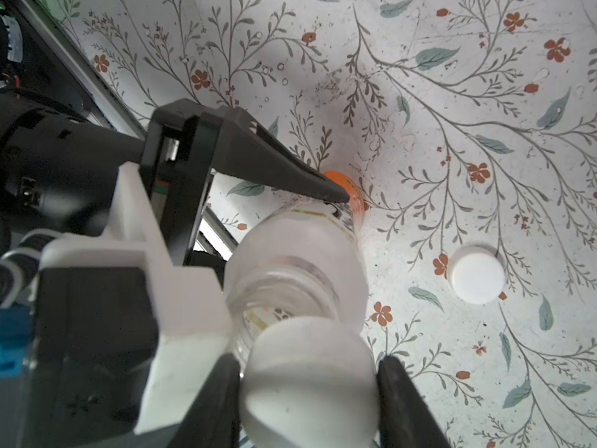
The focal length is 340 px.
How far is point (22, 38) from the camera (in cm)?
29.5
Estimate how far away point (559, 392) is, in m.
0.270
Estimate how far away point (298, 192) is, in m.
0.177
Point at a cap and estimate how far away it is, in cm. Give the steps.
Pixel: (478, 275)
Edges: (454, 291), (497, 259)
Size in the image = √((497 - 454)² + (291 - 259)²) = 54 px
Physical size ≈ 3.9 cm
Distance = focal length · physical size / size in the image = 340 · 3.9 / 54 = 24.6 cm
